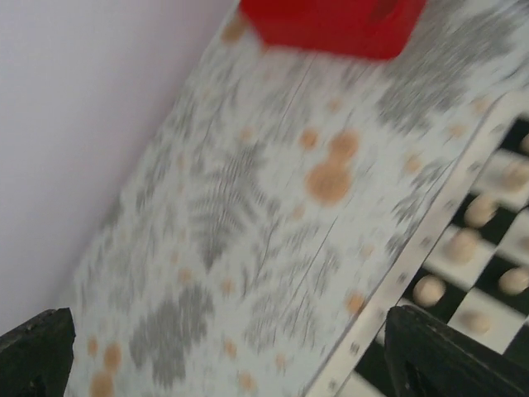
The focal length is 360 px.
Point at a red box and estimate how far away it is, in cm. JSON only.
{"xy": [361, 28], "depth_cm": 34.0}
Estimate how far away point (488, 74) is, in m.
0.317
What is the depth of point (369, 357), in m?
0.300
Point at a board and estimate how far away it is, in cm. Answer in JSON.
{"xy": [526, 335], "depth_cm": 25.4}
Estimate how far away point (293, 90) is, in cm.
41.7
